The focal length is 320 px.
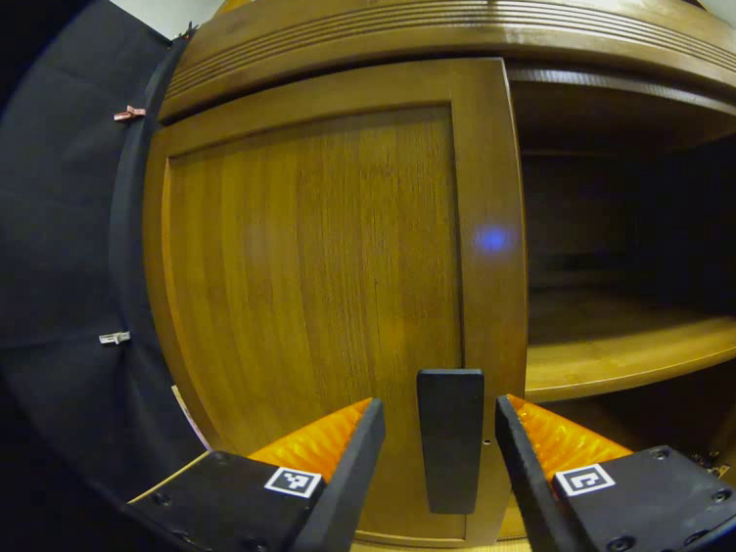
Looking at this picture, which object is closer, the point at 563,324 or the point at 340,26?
the point at 340,26

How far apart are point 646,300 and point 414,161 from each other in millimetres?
359

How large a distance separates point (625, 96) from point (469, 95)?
12.1 cm

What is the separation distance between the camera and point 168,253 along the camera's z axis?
212mm

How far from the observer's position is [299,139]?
0.17 metres

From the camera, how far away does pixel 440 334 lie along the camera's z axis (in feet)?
0.54

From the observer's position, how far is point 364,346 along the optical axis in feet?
0.58

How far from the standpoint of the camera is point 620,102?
13.6 cm

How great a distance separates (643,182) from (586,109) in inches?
11.97

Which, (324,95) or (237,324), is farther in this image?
(237,324)

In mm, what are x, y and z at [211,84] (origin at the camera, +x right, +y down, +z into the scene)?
(-136, -161, 181)

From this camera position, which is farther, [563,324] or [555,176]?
[555,176]

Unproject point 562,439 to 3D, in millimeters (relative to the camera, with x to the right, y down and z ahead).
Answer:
(66, 71, 84)

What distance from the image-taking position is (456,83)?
0.14 metres

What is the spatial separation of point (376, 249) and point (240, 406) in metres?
0.18

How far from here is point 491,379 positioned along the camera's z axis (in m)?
0.16

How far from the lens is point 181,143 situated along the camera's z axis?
19.3 centimetres

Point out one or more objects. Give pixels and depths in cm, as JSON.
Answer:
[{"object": "wooden shoe cabinet", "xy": [458, 23], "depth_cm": 12.6}, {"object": "shelf", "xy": [643, 345], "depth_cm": 17.1}, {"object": "upright black handle", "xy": [449, 438], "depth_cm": 13.3}]
